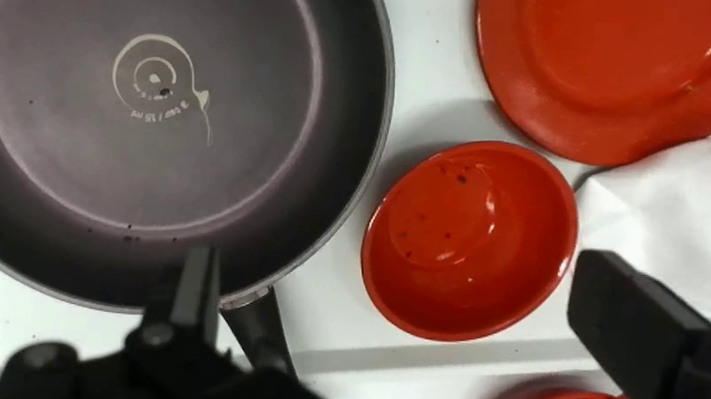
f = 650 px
> is the red dish at pixel <467, 249> narrow enough for a gripper opening of 100 millimetres? True or false?
false
> Which way must the round black pan at pixel <139, 76> move to reach the red dish at pixel <467, 249>, left or right?
right
> Given that the white cloth at pixel <667, 207> won't move, must the round black pan at pixel <139, 76> go left or right to reach it?
right
> To put the round black pan at pixel <139, 76> at the white cloth at pixel <667, 207>, which way in the frame must it move? Answer with up or down.
down
